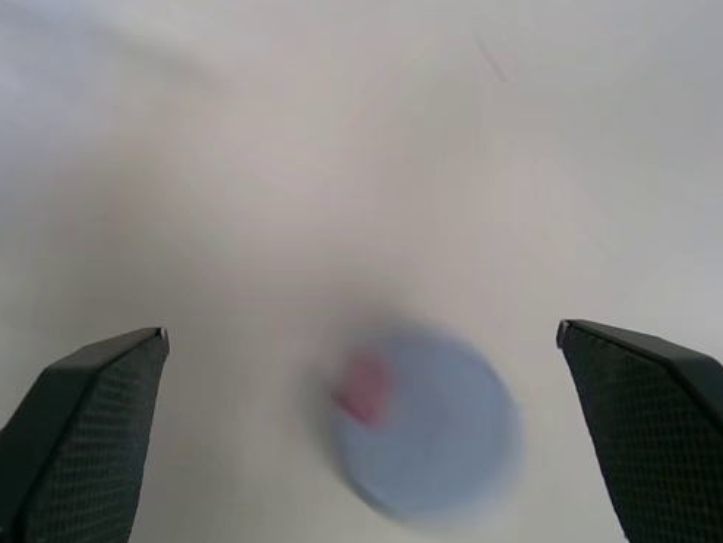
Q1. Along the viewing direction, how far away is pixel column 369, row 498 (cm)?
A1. Roughly 11.4 centimetres from the viewpoint.

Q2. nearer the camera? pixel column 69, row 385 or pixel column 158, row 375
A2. That would be pixel column 69, row 385.

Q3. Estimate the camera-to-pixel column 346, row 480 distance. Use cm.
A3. Somewhere near 11.6 centimetres.

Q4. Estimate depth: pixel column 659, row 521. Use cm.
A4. About 7.5 centimetres.

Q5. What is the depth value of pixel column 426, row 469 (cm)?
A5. Estimated at 11.8 centimetres.

